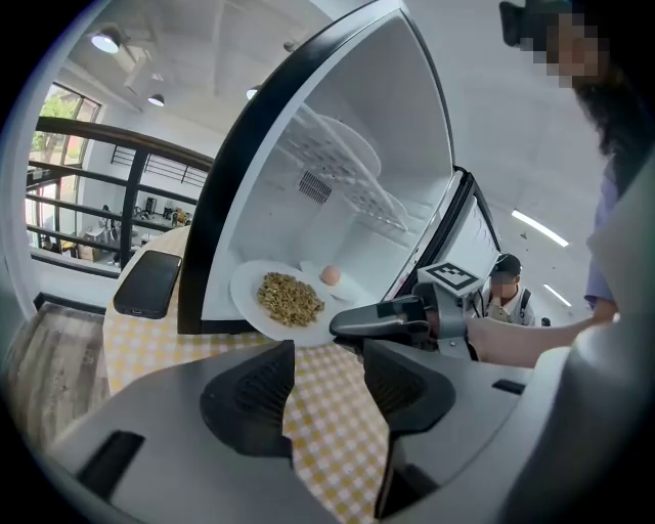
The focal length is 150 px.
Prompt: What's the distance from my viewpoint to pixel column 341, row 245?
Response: 19.2 inches.

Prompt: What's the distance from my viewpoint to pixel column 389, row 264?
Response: 15.2 inches.

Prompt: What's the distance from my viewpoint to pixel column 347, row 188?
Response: 12.3 inches.

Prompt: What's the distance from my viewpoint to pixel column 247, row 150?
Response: 3.1 inches.

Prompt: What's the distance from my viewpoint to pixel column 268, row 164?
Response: 10.1 inches.

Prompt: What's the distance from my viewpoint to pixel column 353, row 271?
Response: 17.7 inches.

